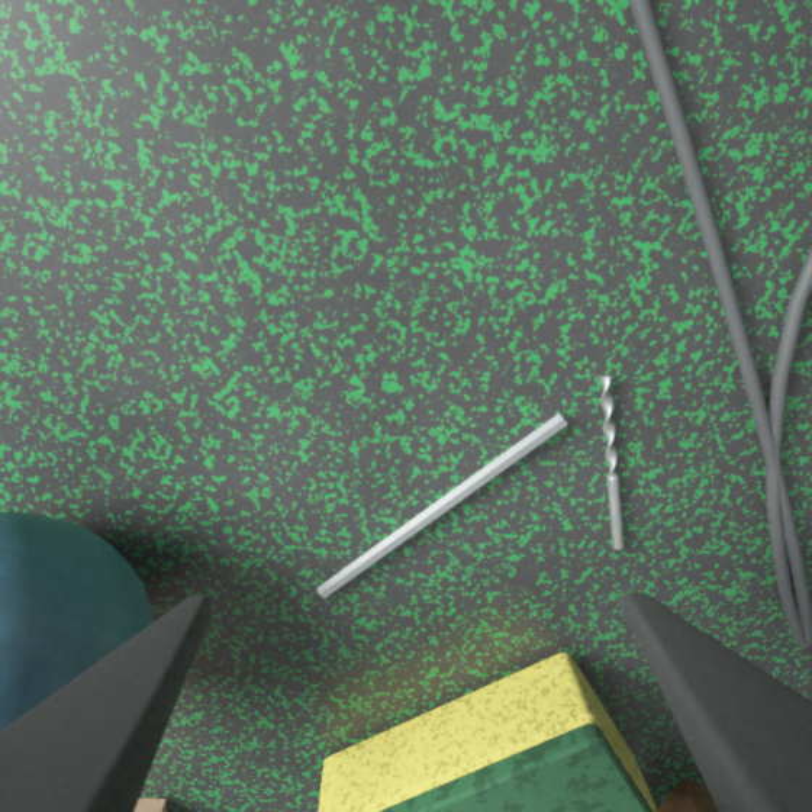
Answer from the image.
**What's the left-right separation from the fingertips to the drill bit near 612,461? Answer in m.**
0.05 m to the right

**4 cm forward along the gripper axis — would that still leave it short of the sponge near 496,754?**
nope

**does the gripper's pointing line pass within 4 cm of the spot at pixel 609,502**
nope

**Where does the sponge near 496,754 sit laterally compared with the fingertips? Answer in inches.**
1 in to the right

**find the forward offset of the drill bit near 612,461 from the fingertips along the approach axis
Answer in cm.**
~5 cm

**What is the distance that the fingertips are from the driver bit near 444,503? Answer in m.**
~0.05 m

